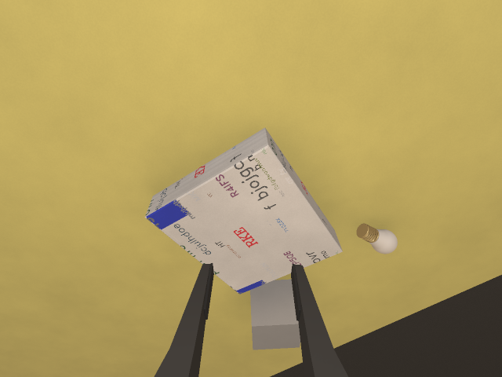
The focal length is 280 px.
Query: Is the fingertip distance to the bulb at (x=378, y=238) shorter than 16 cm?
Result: yes
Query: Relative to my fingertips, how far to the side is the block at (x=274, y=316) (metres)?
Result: Should be 0.018 m right.
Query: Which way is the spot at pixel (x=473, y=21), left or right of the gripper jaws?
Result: Right, I think.
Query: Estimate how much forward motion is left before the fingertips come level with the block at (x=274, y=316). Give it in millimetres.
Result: Roughly 45 mm ahead of the tips.
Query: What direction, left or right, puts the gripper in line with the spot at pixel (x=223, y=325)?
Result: Left for the spot at pixel (x=223, y=325).
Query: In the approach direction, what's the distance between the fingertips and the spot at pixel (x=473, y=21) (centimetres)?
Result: 7.8 cm in the pointing direction.
